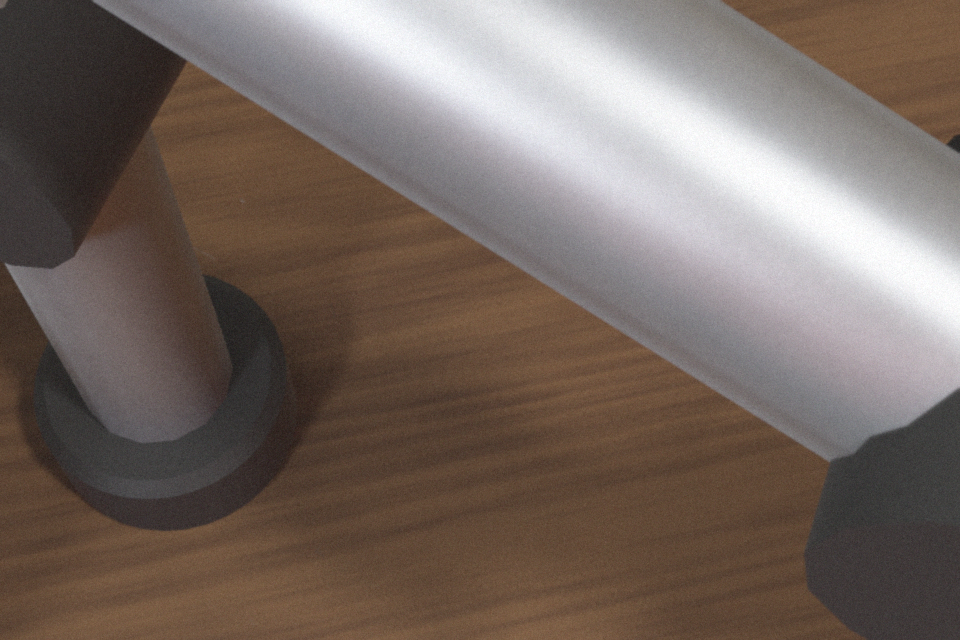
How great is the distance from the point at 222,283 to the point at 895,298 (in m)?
0.30

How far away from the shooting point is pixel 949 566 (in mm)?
179

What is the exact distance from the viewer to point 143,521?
17.32 inches

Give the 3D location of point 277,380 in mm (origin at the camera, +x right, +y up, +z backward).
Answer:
(-59, -18, -436)

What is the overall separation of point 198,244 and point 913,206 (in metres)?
0.35

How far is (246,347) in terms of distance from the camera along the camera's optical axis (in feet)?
1.44

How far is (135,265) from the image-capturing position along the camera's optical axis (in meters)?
0.35

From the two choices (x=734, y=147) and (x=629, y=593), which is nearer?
(x=734, y=147)

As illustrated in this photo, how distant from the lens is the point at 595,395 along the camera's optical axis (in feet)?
1.54

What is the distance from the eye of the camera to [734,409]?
1.536 ft

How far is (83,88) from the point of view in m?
0.28

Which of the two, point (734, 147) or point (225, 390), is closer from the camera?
point (734, 147)

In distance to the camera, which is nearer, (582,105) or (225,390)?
(582,105)

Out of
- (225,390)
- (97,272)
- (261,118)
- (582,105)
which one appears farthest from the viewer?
(261,118)

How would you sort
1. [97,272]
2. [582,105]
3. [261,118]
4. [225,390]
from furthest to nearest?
[261,118] > [225,390] > [97,272] > [582,105]

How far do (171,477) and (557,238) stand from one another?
0.26 metres

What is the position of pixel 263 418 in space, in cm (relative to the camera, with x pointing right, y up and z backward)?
(-6.2, -2.8, -43.0)

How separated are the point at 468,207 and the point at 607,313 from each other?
2.3 cm

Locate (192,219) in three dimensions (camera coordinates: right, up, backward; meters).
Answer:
(-0.096, 0.034, -0.501)

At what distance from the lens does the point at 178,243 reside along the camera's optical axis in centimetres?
36.2

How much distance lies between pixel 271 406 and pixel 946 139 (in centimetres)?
25.1

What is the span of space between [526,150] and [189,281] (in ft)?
0.70

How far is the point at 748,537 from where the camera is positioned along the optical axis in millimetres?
449
